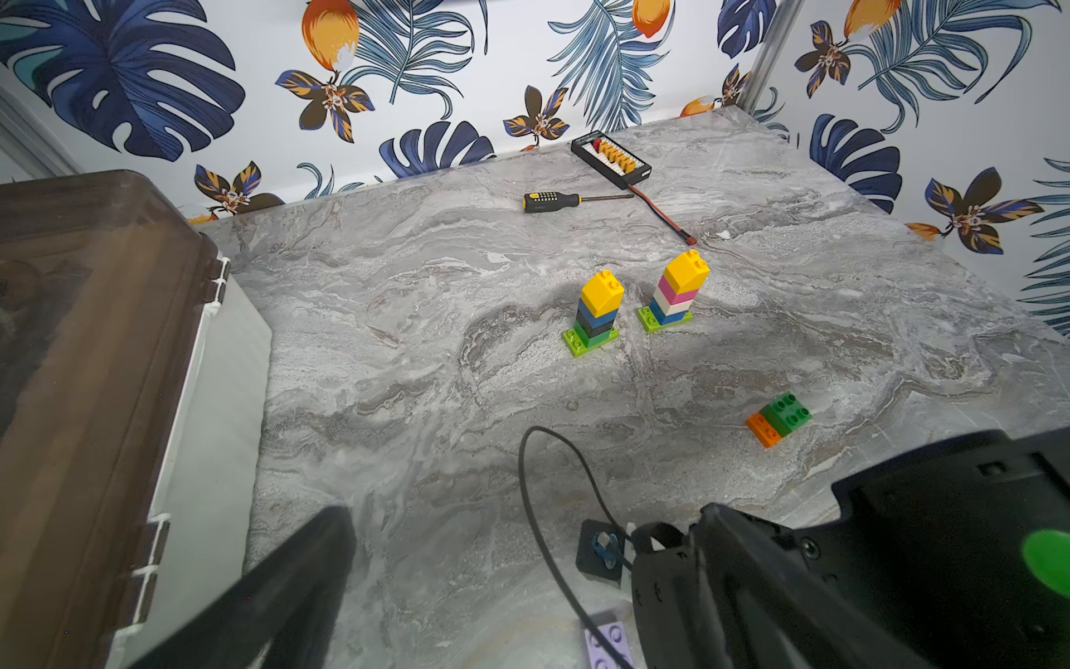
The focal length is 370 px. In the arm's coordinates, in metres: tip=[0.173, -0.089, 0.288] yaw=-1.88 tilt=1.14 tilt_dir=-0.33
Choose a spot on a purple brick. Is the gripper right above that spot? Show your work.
Purple brick: pixel (611, 630)
Where the gripper would land: (514, 600)
Gap right in the image: about 0.080 m
Gap up in the image: about -0.020 m
Image right, in the arm's axes = (cos(yaw), sin(yaw)) = (cos(-1.88), sin(-1.88)) = (-0.304, -0.953)
Image up, in the arm's axes = (-sin(yaw), cos(yaw)) = (0.953, -0.304)
Move = gap right * image right + gap up * image up = 0.080 * (-0.304, -0.953) + (-0.020) * (0.953, -0.304) = (-0.043, -0.070) m
Goal = tip + move = (0.173, -0.089) + (-0.043, -0.070) = (0.130, -0.159) m
Distance to move = sqrt((-0.043)^2 + (-0.070)^2) = 0.082 m
Lined up (within 0.02 m)? 0.082 >= 0.02, so no
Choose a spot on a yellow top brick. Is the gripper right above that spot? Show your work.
Yellow top brick: pixel (689, 270)
Where the gripper would land: (514, 600)
Gap right in the image: about 0.189 m
Gap up in the image: about 0.275 m
Image right, in the arm's axes = (cos(yaw), sin(yaw)) = (cos(-1.88), sin(-1.88)) = (-0.304, -0.953)
Image up, in the arm's axes = (-sin(yaw), cos(yaw)) = (0.953, -0.304)
Move = gap right * image right + gap up * image up = 0.189 * (-0.304, -0.953) + 0.275 * (0.953, -0.304) = (0.205, -0.264) m
Goal = tip + move = (0.173, -0.089) + (0.205, -0.264) = (0.378, -0.353) m
Distance to move = sqrt(0.205^2 + (-0.264)^2) = 0.334 m
Lined up (within 0.02 m)? 0.334 >= 0.02, so no
